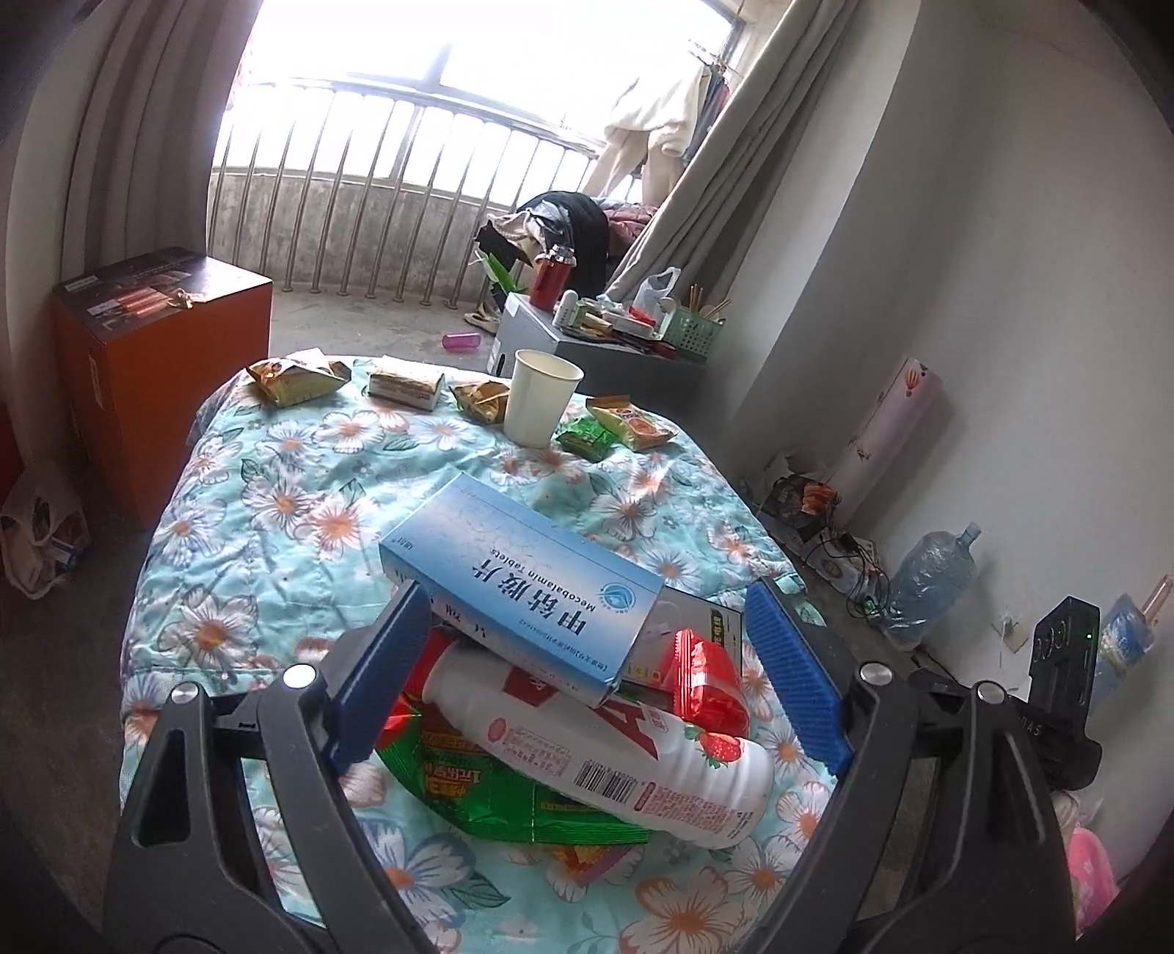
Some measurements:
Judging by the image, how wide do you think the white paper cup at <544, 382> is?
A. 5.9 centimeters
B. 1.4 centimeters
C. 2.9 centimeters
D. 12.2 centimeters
A.
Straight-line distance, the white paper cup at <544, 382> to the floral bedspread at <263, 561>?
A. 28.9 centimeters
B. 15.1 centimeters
A.
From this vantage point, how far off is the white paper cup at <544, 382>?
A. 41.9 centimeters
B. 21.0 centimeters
A.
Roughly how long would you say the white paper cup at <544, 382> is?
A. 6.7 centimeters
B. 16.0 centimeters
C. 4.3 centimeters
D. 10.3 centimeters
D.
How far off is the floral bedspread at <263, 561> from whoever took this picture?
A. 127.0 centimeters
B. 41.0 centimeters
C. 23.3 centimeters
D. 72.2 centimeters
C.
